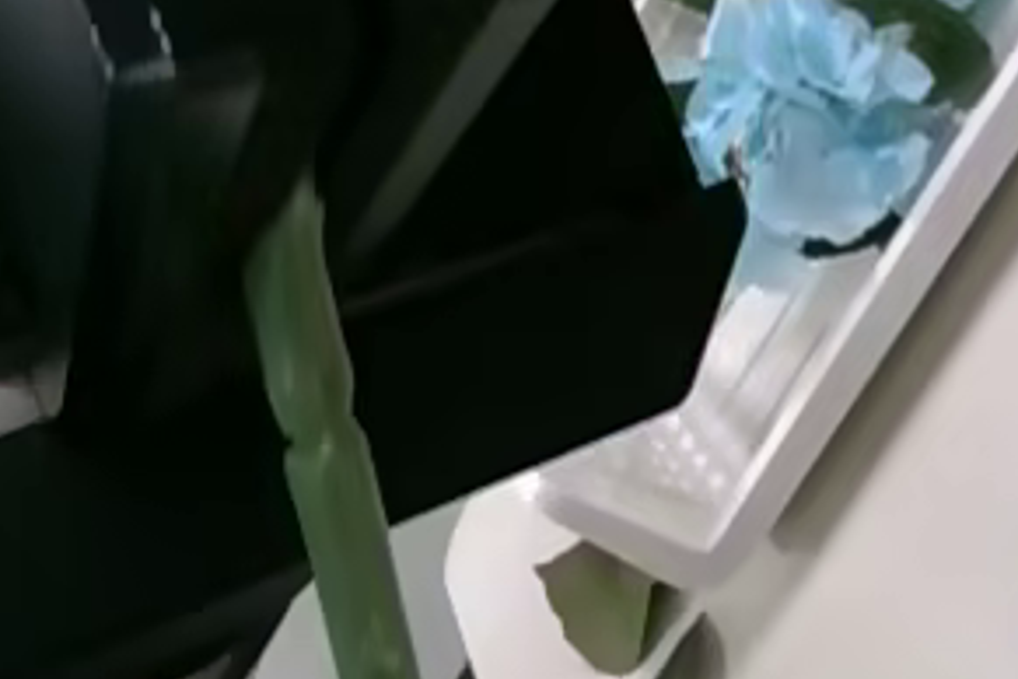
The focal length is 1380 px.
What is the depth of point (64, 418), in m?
0.112
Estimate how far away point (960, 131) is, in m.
0.599
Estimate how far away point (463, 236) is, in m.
0.120
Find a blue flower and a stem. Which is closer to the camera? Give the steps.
Blue flower: pixel (813, 117), depth ~ 59.0 cm
Stem: pixel (299, 309), depth ~ 9.0 cm
Depths: 9.0 < 59.0
Closer: stem
